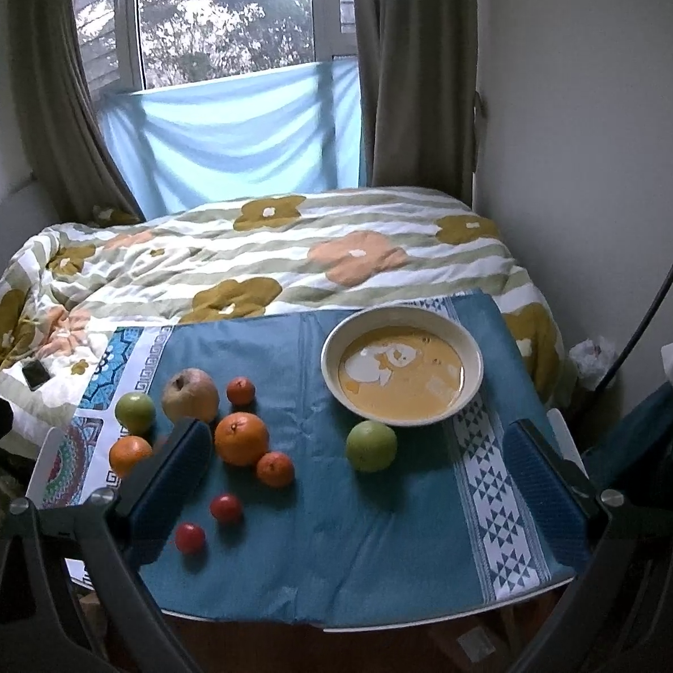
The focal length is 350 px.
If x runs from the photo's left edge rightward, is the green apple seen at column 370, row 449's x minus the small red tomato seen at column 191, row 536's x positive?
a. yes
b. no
a.

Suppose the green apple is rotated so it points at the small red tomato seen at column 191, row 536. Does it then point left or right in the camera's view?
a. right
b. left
b.

